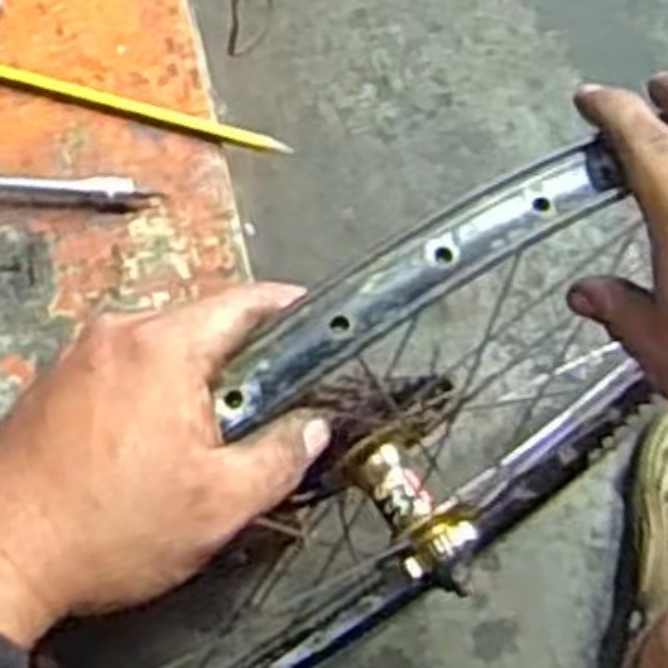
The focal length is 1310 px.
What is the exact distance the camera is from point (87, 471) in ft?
1.47

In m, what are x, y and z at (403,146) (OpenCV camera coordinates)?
(0.059, -0.159, 1.107)

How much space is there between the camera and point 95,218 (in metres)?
0.59

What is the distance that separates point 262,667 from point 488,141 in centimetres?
45.9

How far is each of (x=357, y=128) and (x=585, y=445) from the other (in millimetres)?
332

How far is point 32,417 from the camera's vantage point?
46.3cm

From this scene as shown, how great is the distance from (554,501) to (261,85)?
42.0cm

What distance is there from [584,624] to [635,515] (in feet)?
0.29

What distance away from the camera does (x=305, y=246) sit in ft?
3.57

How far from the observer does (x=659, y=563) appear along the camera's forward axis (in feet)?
3.13

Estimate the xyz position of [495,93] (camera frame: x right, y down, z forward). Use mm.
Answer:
(139, -208, 1118)

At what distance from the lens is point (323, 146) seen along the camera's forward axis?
3.628 ft

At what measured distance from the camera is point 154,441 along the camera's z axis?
17.75 inches

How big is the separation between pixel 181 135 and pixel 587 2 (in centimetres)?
65.6

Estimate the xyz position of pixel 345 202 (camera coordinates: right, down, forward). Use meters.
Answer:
(0.010, -0.111, 1.094)

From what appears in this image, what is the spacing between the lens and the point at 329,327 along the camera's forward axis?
49.5 centimetres

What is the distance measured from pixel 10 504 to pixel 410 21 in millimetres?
797

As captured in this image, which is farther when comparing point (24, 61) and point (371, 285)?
point (24, 61)

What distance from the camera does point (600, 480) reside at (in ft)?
3.38
